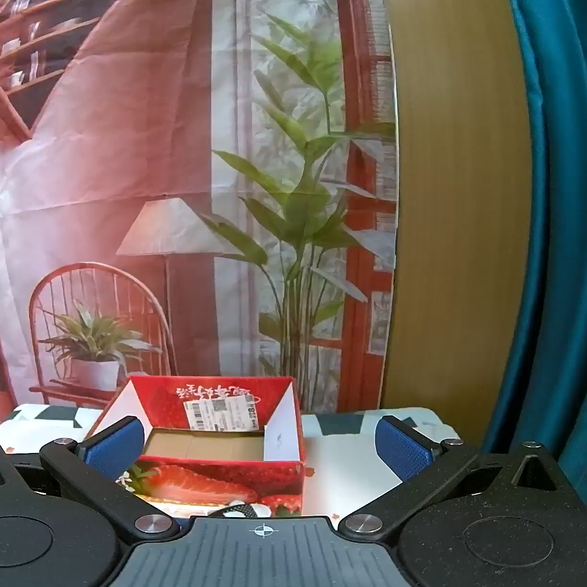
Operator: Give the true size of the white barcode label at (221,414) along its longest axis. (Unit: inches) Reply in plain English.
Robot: Along its longest axis, the white barcode label at (221,414) measures 5.3 inches.
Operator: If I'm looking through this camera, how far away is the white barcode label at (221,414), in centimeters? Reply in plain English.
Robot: The distance between the lens and the white barcode label at (221,414) is 65.8 centimeters.
